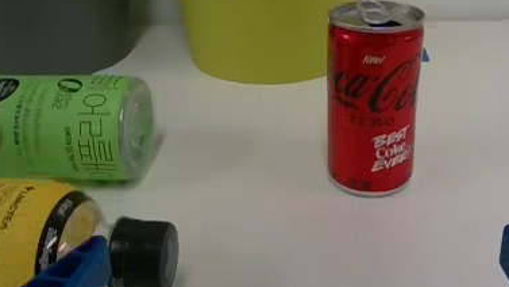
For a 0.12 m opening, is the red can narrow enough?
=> Yes.
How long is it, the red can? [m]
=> It's 0.110 m long.
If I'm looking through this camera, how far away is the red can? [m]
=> The camera is 0.269 m from the red can.
